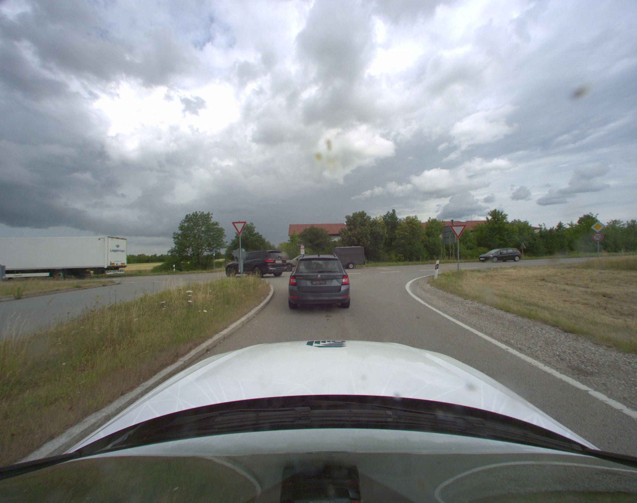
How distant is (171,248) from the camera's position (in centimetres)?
3406

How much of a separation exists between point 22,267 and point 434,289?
33.3 metres

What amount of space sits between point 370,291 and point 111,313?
7.64 metres

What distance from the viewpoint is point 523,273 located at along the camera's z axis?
12.6 metres

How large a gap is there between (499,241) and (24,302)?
50083 mm

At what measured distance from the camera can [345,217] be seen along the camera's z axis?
3812cm

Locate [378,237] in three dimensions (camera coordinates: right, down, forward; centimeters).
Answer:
(846, -192, 3639)

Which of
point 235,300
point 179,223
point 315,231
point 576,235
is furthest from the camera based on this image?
point 576,235

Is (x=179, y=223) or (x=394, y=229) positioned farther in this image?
(x=394, y=229)

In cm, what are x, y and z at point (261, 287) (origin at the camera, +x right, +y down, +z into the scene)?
(-247, 148, 960)

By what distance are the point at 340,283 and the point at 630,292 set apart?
939 centimetres

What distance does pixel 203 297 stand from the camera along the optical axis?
6.95 meters

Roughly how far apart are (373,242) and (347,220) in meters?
5.44

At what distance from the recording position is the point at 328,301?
5705 millimetres

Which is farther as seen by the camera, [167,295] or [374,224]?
[374,224]

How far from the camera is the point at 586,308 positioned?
5.79 metres

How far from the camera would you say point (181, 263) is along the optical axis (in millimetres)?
33822

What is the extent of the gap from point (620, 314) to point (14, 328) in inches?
541

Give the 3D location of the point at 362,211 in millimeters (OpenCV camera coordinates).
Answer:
(6296, -6125, 38160)

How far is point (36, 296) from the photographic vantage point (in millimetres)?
10149

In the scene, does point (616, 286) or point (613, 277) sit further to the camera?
point (613, 277)

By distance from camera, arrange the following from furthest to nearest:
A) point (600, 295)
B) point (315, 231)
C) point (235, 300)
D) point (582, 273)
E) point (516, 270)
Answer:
point (315, 231)
point (516, 270)
point (582, 273)
point (600, 295)
point (235, 300)

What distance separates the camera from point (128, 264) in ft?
78.0
